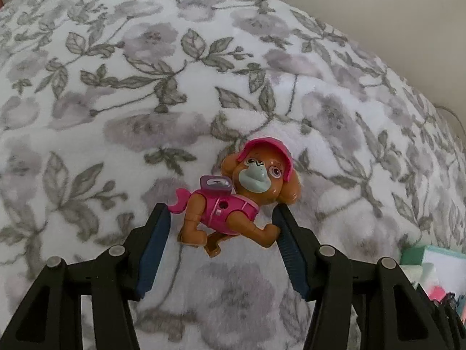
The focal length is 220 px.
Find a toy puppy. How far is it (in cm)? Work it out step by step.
Position in the image: (261, 174)
Endpoints: (220, 176), (268, 247)
Size in pixels = sqrt((268 - 220)**2 + (247 - 176)**2) = 86 px
Physical size ~ 4.4 cm
Distance = focal length * physical size / size in pixels = 220 * 4.4 / 86 = 11.3 cm
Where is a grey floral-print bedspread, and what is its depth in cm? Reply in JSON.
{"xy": [111, 86], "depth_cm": 18.3}
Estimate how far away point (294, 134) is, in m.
0.18
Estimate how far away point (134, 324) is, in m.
0.11
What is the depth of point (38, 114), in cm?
16.2
